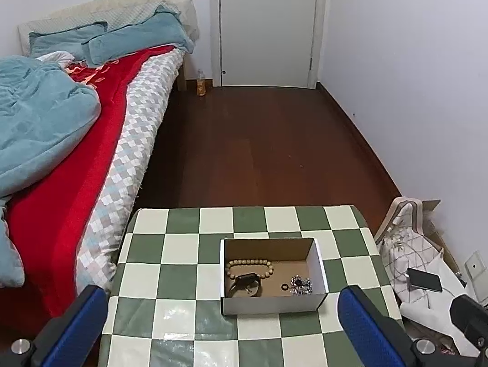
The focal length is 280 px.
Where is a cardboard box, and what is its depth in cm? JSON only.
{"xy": [290, 256], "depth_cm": 55.5}
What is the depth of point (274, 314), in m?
0.48
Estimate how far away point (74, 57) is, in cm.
167.7
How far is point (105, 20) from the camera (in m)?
1.76
